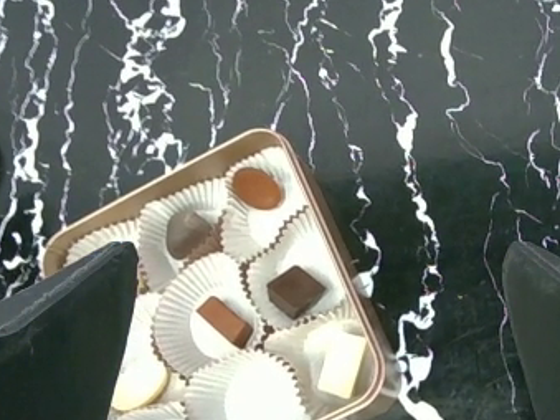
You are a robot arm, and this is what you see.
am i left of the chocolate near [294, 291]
no
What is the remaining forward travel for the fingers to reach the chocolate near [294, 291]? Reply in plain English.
The axial distance from the jaws to the chocolate near [294, 291] is 125mm.
